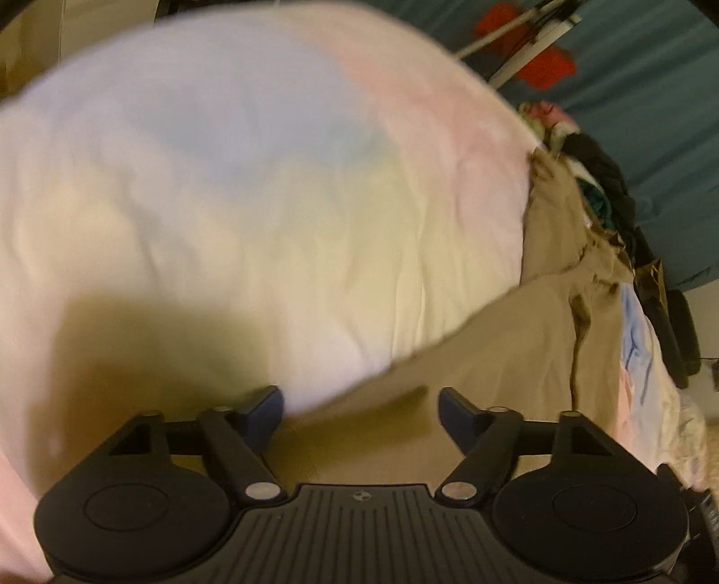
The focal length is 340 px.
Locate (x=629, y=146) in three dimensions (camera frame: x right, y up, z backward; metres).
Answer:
(1.283, 0.835, -1.144)

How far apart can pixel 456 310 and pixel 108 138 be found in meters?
0.289

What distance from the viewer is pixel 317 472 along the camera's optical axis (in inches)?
6.42

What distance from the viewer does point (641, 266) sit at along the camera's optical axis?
1438mm

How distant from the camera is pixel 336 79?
302 mm

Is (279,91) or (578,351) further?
(578,351)

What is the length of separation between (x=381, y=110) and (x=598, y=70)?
148.5 centimetres

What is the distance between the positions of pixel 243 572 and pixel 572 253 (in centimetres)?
51.3

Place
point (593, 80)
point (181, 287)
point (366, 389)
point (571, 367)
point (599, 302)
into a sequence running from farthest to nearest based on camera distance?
1. point (593, 80)
2. point (599, 302)
3. point (571, 367)
4. point (366, 389)
5. point (181, 287)

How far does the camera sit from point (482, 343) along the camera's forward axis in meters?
0.259

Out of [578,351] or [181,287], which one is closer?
[181,287]

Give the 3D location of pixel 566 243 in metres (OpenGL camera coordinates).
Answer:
(0.284, 0.105, -0.423)

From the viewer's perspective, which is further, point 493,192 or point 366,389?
point 493,192

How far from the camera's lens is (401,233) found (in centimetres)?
26.5

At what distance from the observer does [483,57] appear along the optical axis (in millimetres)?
963

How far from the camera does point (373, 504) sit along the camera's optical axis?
0.060m

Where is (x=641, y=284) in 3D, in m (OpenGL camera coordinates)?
(1.434, 0.169, -1.362)

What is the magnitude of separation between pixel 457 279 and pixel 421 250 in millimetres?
41

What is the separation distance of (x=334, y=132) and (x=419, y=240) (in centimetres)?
12.2

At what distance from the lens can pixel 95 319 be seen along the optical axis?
124 millimetres

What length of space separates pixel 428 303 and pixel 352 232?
0.253 feet

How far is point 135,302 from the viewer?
0.451ft

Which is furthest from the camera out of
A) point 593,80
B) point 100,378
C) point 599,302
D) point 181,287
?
point 593,80
